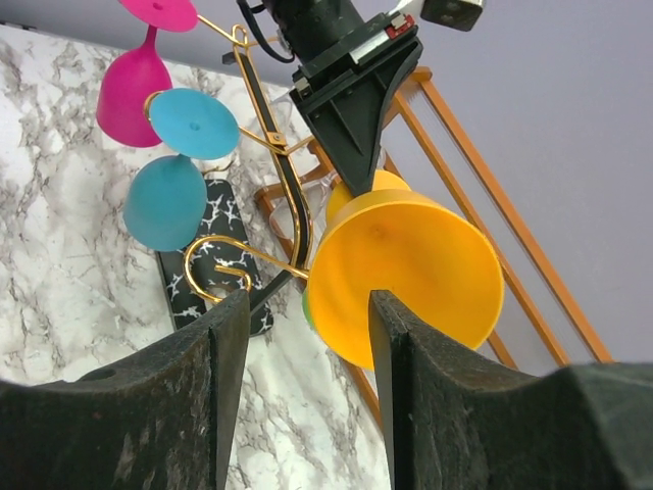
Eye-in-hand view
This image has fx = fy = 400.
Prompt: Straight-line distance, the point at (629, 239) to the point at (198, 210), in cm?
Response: 55.1 cm

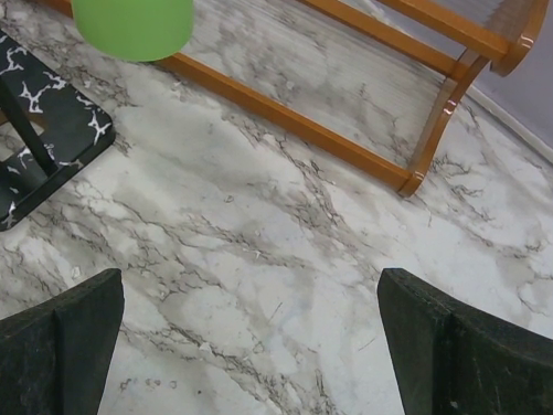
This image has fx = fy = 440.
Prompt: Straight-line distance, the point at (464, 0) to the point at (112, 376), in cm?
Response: 47.4 cm

